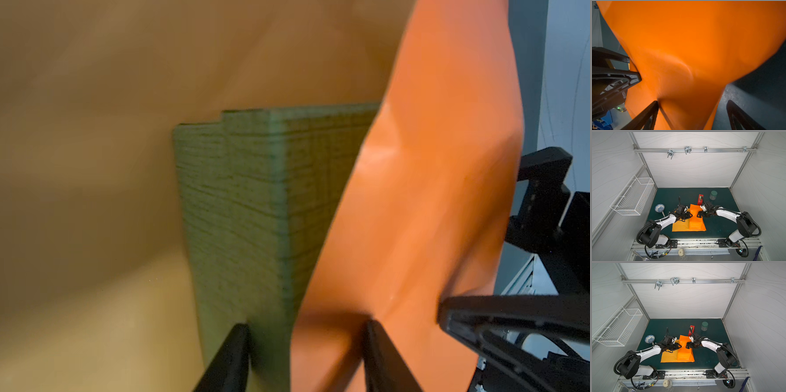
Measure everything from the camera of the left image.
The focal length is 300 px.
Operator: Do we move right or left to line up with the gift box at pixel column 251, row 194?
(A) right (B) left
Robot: (B) left
